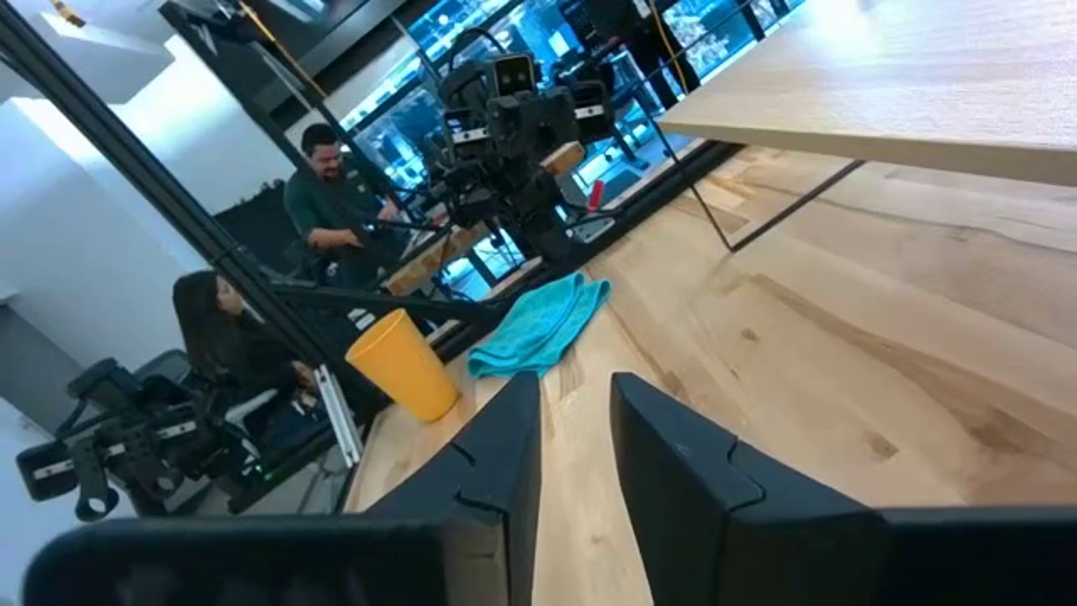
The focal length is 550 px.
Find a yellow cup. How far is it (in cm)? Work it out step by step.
Pixel: (391, 354)
Edge pixels: (368, 329), (448, 409)
Size in pixels = √((448 - 368)² + (409 - 329)²) = 113 px
True size ≈ 13.3 cm
Depth = focal length · true size / size in pixels = 550 · 13.3 / 113 = 64.7 cm
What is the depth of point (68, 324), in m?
3.264
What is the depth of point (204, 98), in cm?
347.1
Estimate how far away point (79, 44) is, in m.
3.172
